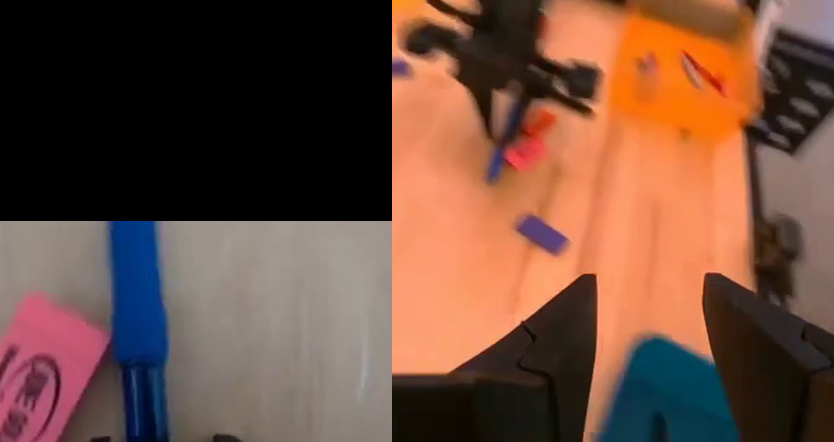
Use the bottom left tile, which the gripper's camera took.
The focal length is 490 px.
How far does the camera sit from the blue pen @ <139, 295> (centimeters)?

8.8 centimeters

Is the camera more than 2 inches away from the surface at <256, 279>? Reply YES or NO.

YES

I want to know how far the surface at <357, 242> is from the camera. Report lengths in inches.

3.9 inches

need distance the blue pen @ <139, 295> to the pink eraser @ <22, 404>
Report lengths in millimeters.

29 millimeters

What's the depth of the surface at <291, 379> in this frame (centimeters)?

9.7 centimeters

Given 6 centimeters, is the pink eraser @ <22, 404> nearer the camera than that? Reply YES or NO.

NO

